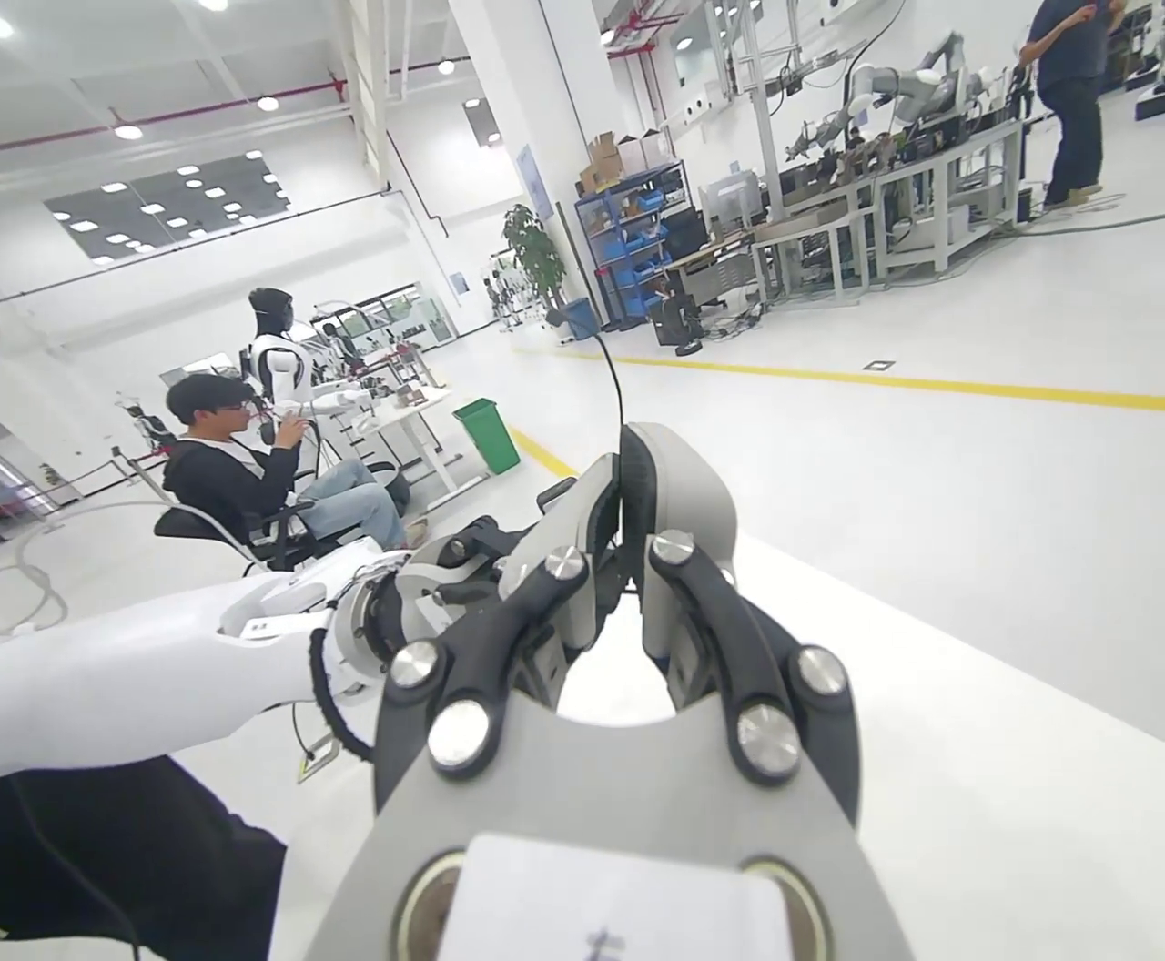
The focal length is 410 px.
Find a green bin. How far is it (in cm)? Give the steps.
Pixel: (488, 434)
Edges: (470, 402), (512, 467)
Span in pixels = √((512 − 470)² + (467 − 402)²) = 77 px
Actual span ≈ 50.3 cm
Distance from the camera = focal length × actual span / span in pixels = 410 × 50.3 / 77 = 267.8 cm
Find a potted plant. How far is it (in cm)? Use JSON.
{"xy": [531, 247], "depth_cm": 506.9}
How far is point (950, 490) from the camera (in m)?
1.35
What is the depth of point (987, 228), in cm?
302.1
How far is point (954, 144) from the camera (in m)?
2.88
